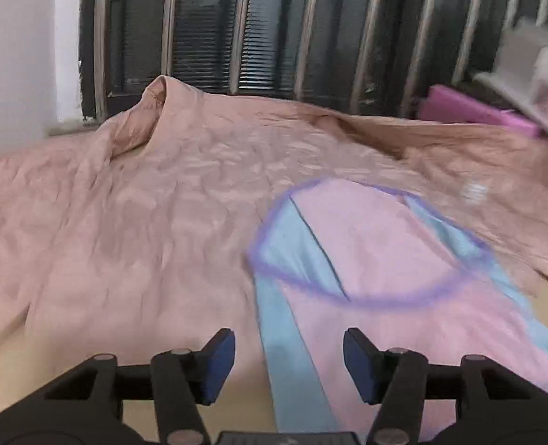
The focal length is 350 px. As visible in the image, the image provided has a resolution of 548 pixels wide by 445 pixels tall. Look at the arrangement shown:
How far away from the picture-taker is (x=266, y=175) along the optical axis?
18.44 inches

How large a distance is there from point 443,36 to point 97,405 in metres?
0.917

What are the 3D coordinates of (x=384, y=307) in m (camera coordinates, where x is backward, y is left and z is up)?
(-0.278, -0.092, -0.070)

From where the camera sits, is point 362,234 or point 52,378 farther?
point 362,234

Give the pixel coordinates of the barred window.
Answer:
(290, 13)

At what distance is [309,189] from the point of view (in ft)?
1.458

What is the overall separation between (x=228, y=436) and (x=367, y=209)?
0.385m

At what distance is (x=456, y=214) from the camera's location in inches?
17.20

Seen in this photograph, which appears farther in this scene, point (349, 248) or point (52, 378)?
point (349, 248)

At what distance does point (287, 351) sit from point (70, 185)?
33.5cm

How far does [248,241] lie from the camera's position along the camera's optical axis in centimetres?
33.7

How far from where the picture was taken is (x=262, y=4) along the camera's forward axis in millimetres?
644

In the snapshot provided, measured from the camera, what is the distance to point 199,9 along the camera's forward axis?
601mm

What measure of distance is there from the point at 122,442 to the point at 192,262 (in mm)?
249

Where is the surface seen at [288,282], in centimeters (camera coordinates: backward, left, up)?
(-29.1, -1.2, -5.0)

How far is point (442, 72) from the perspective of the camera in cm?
74.5

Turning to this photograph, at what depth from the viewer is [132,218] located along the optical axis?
13.57 inches

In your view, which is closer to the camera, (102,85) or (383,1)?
(102,85)
